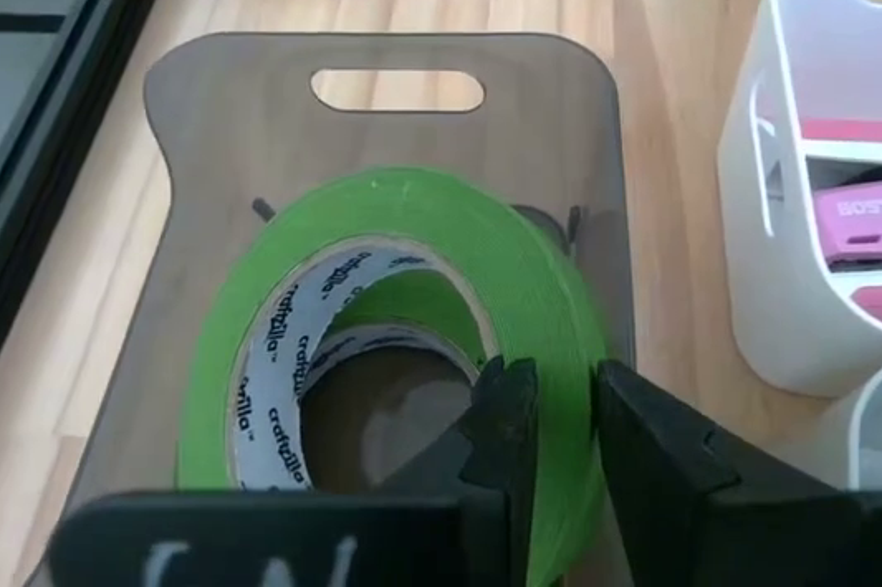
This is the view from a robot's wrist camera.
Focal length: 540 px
Is the smoky translucent bin at pixel (x=202, y=114) a place that the bright green tape roll at pixel (x=393, y=306) reaches by moving closer to the camera or farther from the camera? farther
Compared with the smoky translucent bin at pixel (x=202, y=114), which side is the bright green tape roll at pixel (x=393, y=306) on in the image, left or right? right
